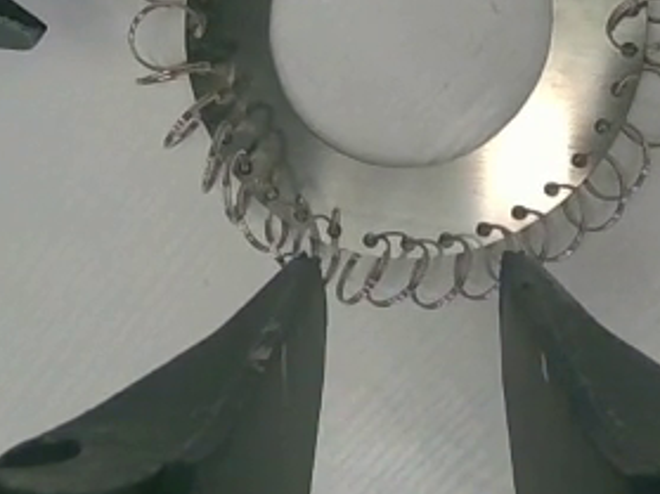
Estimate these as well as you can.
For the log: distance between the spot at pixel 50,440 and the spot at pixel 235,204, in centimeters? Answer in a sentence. The spot at pixel 235,204 lies at a distance from the spot at pixel 50,440 of about 20.7 cm.
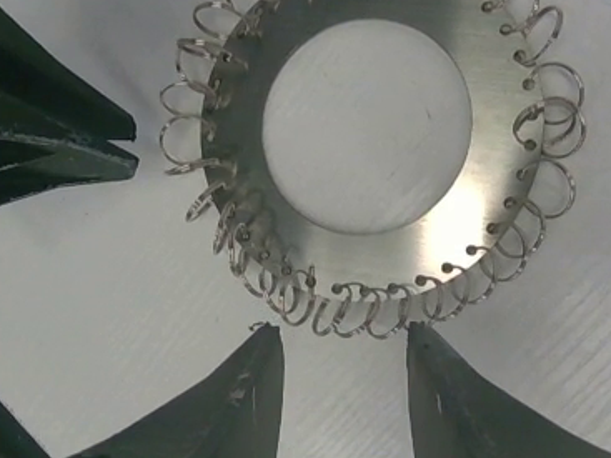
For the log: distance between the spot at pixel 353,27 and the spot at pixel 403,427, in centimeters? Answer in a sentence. The spot at pixel 403,427 lies at a distance from the spot at pixel 353,27 of about 16.1 cm.
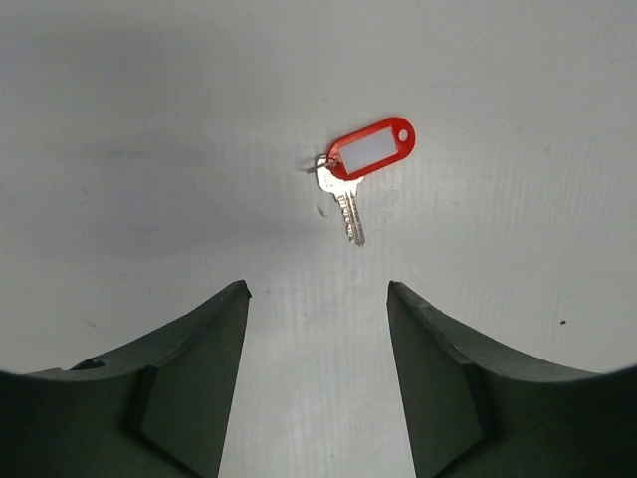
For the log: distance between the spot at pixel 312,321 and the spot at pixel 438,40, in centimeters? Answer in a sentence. The spot at pixel 438,40 lies at a distance from the spot at pixel 312,321 of about 16.1 cm.
